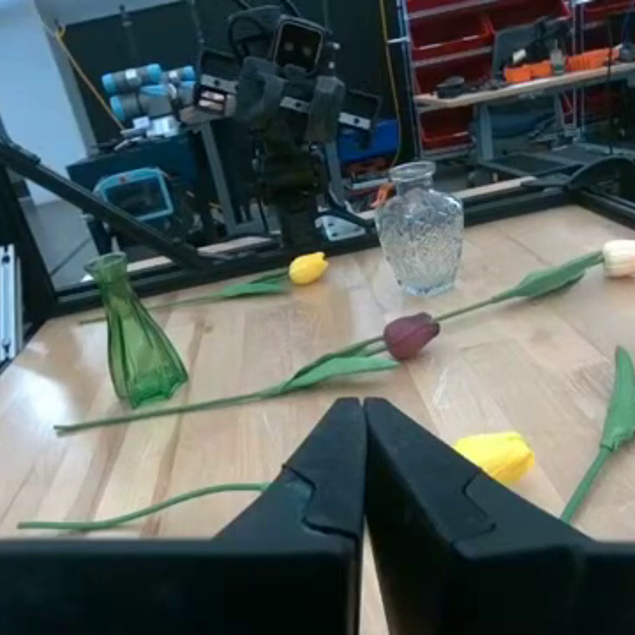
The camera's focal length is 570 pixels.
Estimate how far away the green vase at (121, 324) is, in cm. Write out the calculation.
True size ≈ 13.2 cm
Edge pixels: (90, 261), (159, 399)
Apparent size = √((159 − 90)² + (399 − 261)²) = 154 px
Depth = focal length × true size / apparent size = 570 × 13.2 / 154 = 48.9 cm
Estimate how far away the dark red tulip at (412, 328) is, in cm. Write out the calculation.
True size ≈ 4.7 cm
Edge pixels: (388, 351), (429, 314)
Apparent size = √((429 − 388)² + (351 − 314)²) = 55 px
Depth = focal length × true size / apparent size = 570 × 4.7 / 55 = 48.7 cm
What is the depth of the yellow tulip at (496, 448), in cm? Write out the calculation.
True size ≈ 3.1 cm
Edge pixels: (477, 434), (526, 471)
Apparent size = √((526 − 477)² + (471 − 434)²) = 61 px
Depth = focal length × true size / apparent size = 570 × 3.1 / 61 = 29.0 cm
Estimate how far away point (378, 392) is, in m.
0.443
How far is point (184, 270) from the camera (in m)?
0.768
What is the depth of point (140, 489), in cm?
39.4
